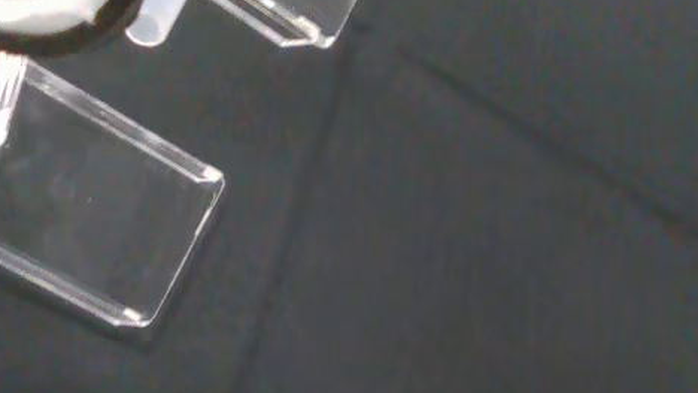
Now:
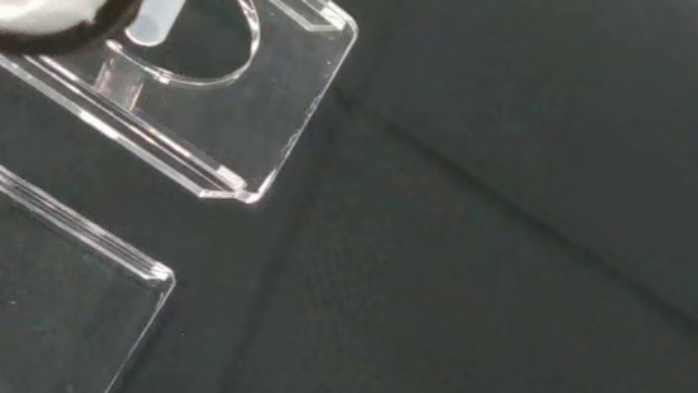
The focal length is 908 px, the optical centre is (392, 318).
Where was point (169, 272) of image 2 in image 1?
[219, 175]
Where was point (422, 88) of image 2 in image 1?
[427, 15]
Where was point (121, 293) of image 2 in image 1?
[178, 194]
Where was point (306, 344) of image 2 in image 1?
[342, 239]
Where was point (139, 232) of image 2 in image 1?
[189, 141]
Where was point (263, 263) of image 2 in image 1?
[298, 169]
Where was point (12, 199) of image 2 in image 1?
[76, 112]
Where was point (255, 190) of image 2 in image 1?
[329, 35]
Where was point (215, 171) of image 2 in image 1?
[295, 21]
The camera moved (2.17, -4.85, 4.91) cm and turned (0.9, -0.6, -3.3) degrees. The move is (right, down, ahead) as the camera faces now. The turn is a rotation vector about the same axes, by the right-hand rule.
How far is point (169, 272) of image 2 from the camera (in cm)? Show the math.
Same point in image 1: (219, 175)
Lens distortion: small
With the camera's turn undone = (219, 175) rotated by (-0.9, 0.6, 3.3) degrees = (237, 180)
Disparity in y = 180 - 272 = -92 px
Pixels from centre = 180 - 318 = -138 px
Depth = (focal length × move down - pixels from centre × move ahead) / disparity = (908 × (-4.85) - (-138) × 4.91) / (-92) = (-4403.8 - (-677.58)) / (-92) = -3726.22 / (-92) = 40.5 cm
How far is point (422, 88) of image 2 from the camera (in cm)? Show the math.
Same point in image 1: (427, 15)
Lens distortion: small
With the camera's turn undone = (427, 15) rotated by (-0.9, 0.6, 3.3) degrees = (453, 33)
Disparity in y = 33 - 88 = -55 px
Pixels from centre = 33 - 318 = -285 px
Depth = (focal length × move down - pixels from centre × move ahead) / disparity = (908 × (-4.85) - (-285) × 4.91) / (-55) = (-4403.8 - (-1399.35)) / (-55) = -3004.45 / (-55) = 54.6 cm
